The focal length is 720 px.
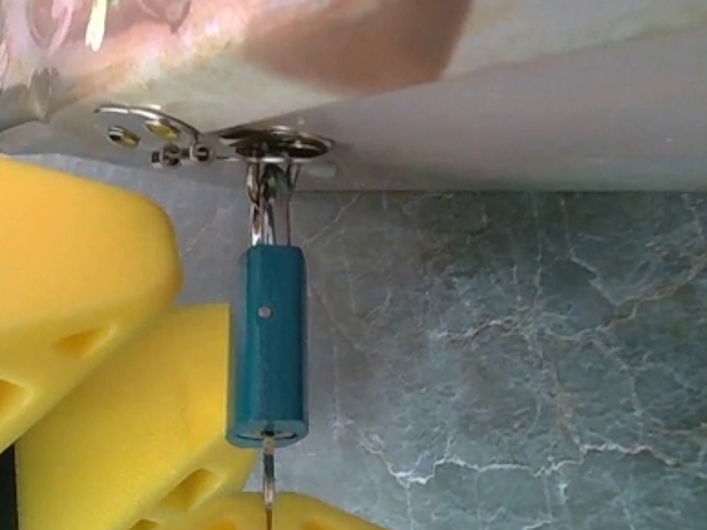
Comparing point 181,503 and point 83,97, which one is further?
point 181,503

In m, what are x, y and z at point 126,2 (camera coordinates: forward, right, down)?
(0.085, -0.028, -0.032)

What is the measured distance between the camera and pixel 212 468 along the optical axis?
12.1cm

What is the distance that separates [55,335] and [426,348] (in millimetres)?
94

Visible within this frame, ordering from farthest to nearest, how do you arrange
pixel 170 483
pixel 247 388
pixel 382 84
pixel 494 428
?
pixel 494 428 → pixel 170 483 → pixel 247 388 → pixel 382 84

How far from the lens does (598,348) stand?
125 mm

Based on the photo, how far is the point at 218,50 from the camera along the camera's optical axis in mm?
68

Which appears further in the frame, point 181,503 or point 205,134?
point 181,503

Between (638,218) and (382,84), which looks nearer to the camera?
(382,84)

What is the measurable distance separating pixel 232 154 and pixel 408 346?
0.075 meters

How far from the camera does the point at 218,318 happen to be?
4.82 inches

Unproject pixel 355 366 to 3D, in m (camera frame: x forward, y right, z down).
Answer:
(0.175, 0.000, 0.025)

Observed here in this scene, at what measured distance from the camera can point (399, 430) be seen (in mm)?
160

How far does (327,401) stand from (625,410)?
0.080 m

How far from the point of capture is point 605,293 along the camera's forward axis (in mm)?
125

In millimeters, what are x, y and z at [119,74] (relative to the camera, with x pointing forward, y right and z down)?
(83, -28, -23)

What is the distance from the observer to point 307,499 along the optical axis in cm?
8.7

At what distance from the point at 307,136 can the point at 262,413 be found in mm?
36

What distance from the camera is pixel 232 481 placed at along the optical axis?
12.6 centimetres

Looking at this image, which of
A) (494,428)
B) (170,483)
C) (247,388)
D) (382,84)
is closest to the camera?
(382,84)

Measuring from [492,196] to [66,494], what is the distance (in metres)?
0.098

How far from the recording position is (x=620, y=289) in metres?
0.123

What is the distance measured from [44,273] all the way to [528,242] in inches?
3.60
